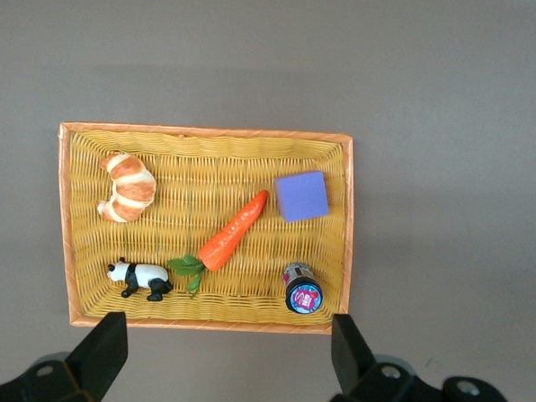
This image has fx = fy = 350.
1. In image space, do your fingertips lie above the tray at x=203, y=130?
No.
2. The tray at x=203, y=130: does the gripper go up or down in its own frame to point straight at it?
In the gripper frame, pointing straight at the tray at x=203, y=130 requires the gripper to move up.
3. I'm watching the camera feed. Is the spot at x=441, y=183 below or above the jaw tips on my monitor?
The spot at x=441, y=183 appears above the jaw tips in the photo.
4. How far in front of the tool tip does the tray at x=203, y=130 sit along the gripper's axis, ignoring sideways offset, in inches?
12.2 inches.
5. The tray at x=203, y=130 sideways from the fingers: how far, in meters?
0.053 meters to the left to line up with the tray at x=203, y=130.
